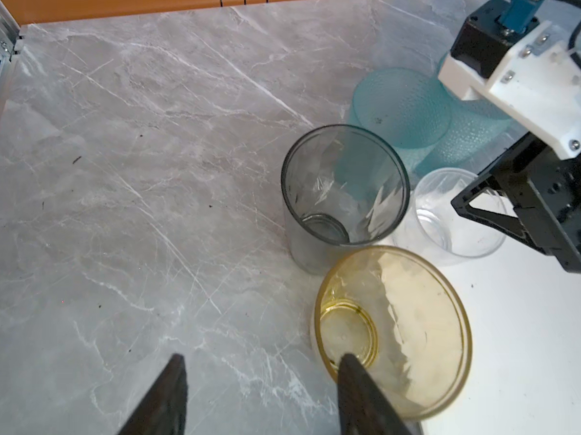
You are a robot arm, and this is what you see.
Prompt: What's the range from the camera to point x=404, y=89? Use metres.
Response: 0.29 metres.

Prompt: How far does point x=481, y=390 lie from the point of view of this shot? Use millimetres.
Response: 310 millimetres.

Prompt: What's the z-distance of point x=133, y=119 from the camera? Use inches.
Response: 15 inches.

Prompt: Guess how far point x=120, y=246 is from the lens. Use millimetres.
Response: 335 millimetres.

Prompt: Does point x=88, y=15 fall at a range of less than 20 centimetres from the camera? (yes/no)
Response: No.

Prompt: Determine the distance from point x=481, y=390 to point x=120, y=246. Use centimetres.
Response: 36 centimetres.

